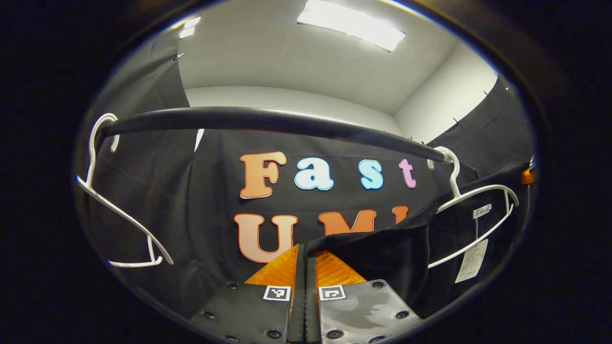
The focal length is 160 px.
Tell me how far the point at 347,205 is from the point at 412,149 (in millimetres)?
590

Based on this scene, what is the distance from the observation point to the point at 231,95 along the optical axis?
1.265 m

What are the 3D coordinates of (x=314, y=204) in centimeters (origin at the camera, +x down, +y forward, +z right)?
(14.7, 66.1, 4.1)

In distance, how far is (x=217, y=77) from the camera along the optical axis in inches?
46.29

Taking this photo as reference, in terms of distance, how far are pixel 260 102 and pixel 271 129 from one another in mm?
1507

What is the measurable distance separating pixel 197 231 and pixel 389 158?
3.809 ft

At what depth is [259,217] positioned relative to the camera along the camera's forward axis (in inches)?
24.18

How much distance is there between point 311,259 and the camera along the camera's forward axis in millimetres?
105

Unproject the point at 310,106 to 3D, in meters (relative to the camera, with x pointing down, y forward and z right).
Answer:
(-0.817, 1.459, 0.052)

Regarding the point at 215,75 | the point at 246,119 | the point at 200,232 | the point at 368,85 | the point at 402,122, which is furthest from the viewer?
the point at 402,122

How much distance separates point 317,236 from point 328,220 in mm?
90

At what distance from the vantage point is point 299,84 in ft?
4.806

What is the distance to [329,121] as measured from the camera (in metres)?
0.101

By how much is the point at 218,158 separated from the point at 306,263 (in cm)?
79.2

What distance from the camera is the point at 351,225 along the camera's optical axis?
25.03 inches

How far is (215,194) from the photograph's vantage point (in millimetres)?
644

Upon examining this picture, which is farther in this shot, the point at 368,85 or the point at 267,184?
the point at 368,85

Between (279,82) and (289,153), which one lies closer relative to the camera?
(289,153)

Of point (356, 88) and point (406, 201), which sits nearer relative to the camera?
point (406, 201)

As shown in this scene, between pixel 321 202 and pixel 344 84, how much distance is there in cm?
160.3

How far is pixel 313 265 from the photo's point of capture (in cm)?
9.5

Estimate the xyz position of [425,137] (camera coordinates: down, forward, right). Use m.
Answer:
(-0.496, 1.328, 1.399)

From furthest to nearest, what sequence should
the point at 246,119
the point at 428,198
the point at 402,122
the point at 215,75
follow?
the point at 402,122
the point at 215,75
the point at 428,198
the point at 246,119
